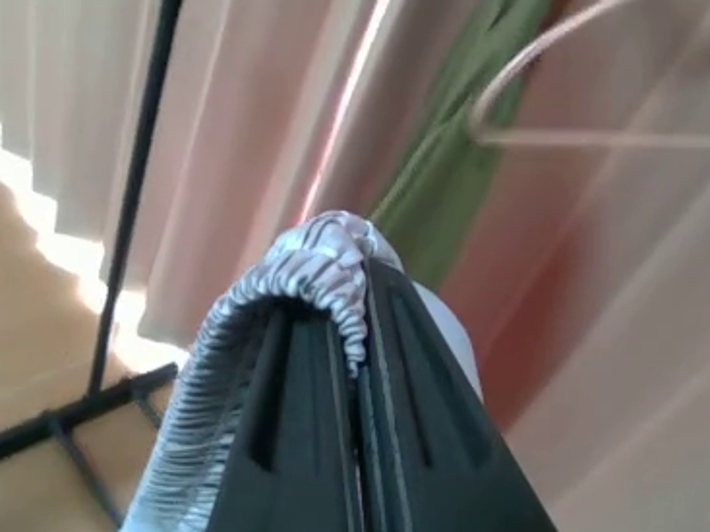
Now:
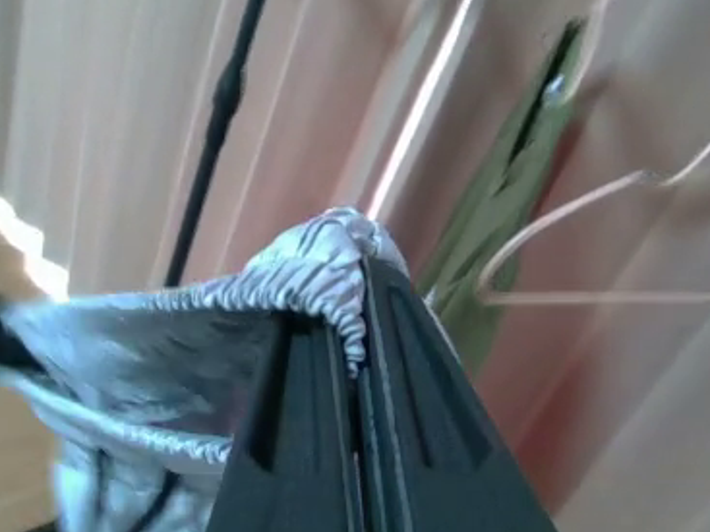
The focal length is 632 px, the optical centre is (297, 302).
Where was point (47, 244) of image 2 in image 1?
[6, 134]
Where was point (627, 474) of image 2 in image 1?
[621, 344]
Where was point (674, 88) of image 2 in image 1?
out of view
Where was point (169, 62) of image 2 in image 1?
out of view
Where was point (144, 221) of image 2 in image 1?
[107, 99]
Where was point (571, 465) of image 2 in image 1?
[563, 337]
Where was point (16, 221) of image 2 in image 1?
out of view
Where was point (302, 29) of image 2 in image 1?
out of view
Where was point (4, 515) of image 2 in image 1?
out of view
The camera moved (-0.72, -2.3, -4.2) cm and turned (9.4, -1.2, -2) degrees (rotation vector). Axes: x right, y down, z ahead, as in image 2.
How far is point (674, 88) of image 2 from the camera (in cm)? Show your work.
In image 1: out of view, so can't triangulate
Estimated depth ~ 52.2 cm
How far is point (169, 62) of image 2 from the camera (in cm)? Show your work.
In image 1: out of view, so can't triangulate
Estimated depth ~ 88.0 cm
